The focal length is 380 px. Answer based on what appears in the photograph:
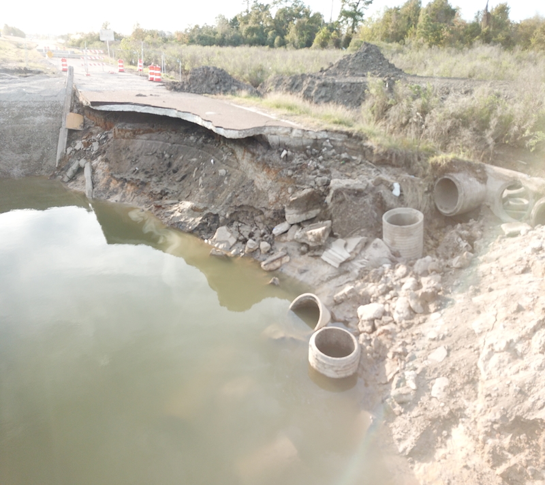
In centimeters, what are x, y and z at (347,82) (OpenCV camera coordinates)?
(254, -545, 1296)

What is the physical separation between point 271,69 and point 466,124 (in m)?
11.3

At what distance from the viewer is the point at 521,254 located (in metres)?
5.52

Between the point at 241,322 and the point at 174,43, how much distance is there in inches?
1284

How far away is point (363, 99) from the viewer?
11969 mm

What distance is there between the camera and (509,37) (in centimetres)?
2416

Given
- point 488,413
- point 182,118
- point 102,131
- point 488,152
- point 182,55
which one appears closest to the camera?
point 488,413

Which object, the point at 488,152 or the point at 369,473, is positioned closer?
the point at 369,473

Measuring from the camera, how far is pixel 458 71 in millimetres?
14977

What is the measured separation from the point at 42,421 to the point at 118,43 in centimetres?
4203

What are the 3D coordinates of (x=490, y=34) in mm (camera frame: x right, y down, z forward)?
(14062, -13446, 24562)

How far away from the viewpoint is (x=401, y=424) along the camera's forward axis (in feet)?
14.6

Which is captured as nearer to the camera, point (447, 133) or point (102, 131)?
point (447, 133)

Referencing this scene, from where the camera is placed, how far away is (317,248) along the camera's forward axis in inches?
295

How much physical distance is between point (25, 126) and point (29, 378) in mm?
11206

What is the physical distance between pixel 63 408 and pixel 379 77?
37.5ft

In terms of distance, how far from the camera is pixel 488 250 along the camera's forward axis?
6.19 meters

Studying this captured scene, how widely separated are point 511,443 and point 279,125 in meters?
7.32

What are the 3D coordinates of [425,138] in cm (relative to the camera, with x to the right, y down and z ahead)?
(334, -227, 830)

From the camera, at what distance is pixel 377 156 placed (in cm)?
814

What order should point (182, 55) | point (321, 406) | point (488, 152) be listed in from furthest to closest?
point (182, 55)
point (488, 152)
point (321, 406)

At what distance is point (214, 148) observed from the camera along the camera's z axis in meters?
10.1

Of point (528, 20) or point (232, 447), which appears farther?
point (528, 20)
